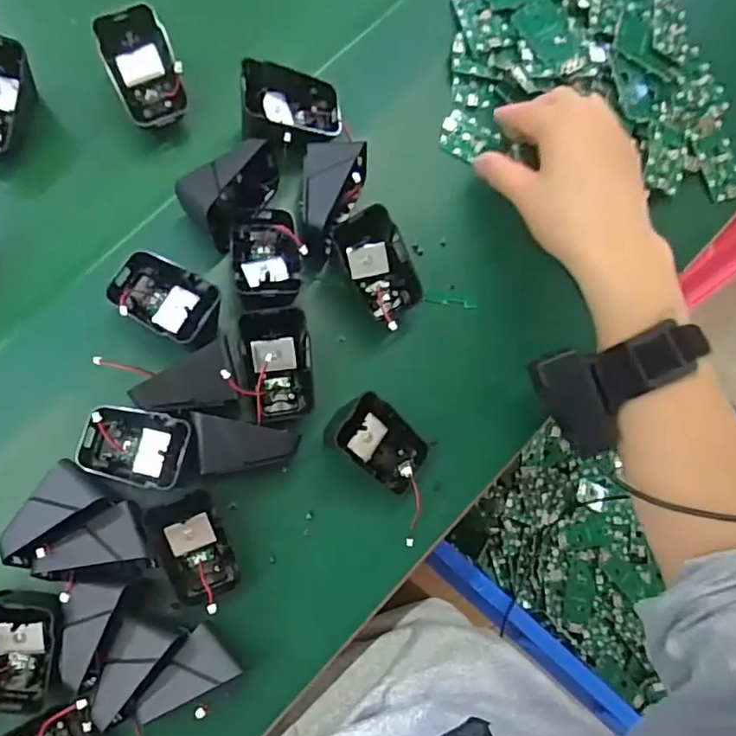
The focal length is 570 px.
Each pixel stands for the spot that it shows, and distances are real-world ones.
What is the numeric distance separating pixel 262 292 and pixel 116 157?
0.162 metres

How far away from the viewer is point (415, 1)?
50.7cm

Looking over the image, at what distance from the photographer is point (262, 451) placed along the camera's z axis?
34.2 cm

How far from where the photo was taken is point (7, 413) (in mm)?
358

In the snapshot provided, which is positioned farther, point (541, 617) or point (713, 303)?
point (713, 303)

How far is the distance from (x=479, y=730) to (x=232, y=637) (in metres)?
0.160

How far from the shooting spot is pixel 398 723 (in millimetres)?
335

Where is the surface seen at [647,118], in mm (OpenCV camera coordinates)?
(211, -182, 506)

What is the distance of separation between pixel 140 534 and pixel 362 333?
8.07 inches

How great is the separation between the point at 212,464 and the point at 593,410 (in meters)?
0.244

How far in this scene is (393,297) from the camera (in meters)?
0.415

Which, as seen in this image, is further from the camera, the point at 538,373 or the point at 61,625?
the point at 538,373

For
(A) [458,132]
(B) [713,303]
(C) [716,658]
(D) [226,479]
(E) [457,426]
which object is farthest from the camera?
(B) [713,303]

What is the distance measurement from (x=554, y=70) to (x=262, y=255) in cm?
25.7

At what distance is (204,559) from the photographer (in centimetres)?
33.2

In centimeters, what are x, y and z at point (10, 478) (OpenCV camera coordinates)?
(-23.8, 7.4, 34.8)

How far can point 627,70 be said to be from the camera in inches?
20.02

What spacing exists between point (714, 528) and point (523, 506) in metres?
0.360

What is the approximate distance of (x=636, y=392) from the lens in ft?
1.205

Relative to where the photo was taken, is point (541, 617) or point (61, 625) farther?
point (541, 617)

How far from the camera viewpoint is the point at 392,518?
0.381 meters

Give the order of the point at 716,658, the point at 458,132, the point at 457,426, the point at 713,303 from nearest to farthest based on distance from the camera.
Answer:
1. the point at 716,658
2. the point at 457,426
3. the point at 458,132
4. the point at 713,303

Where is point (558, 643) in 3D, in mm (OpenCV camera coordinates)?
(217, 320, 624)
